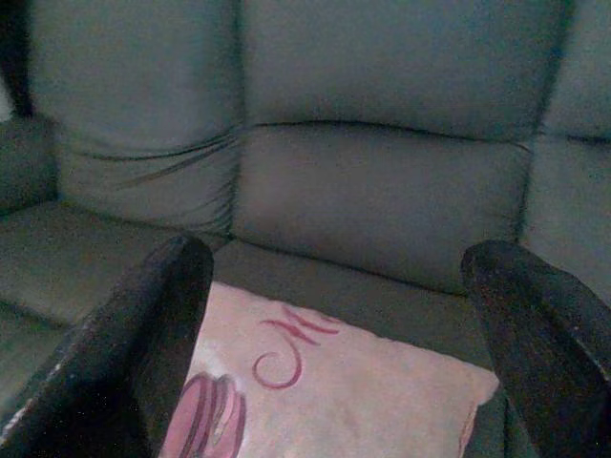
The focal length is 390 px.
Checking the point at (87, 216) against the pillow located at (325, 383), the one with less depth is the pillow located at (325, 383).
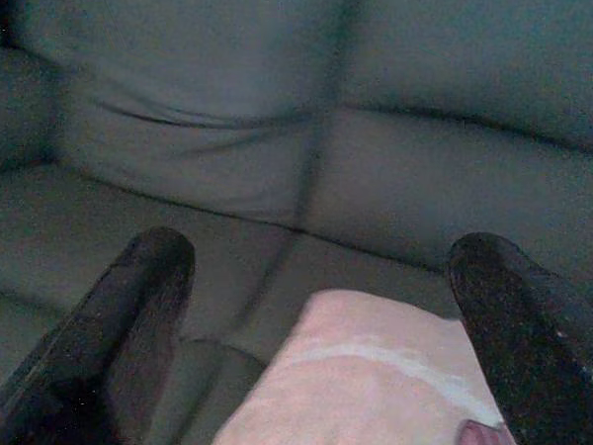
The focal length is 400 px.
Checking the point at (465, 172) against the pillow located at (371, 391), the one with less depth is the pillow located at (371, 391).
